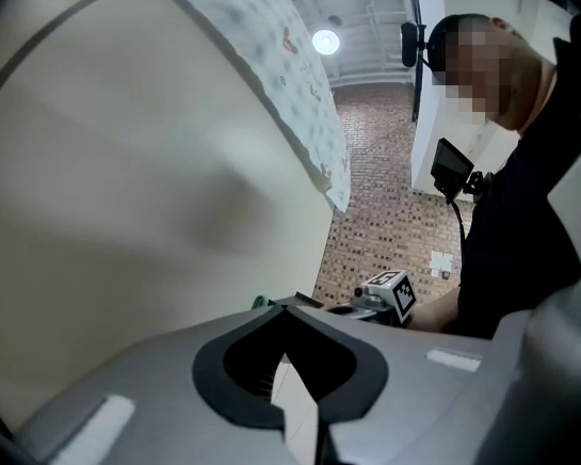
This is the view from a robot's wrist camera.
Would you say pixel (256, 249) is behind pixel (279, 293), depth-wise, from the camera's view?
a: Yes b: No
b: No
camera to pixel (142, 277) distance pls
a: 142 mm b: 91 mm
a: 142 mm
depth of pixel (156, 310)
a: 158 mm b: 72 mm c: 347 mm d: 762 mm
a: 158 mm
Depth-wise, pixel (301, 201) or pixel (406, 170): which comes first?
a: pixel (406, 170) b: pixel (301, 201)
b: pixel (301, 201)
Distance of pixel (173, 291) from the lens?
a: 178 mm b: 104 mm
a: 178 mm
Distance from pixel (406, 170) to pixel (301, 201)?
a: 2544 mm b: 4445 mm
a: 2544 mm
